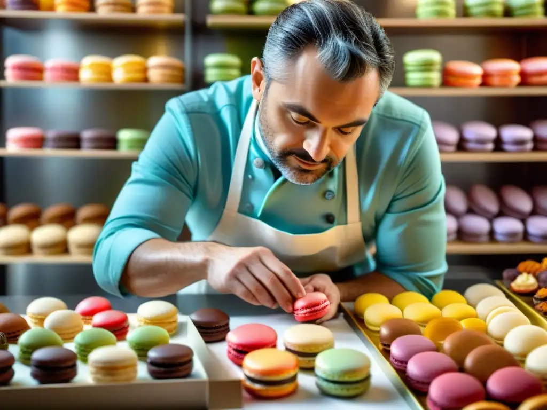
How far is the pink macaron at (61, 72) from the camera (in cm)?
334.8
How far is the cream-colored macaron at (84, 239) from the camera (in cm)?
332.0
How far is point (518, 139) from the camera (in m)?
3.37
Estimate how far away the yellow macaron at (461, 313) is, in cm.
129.6
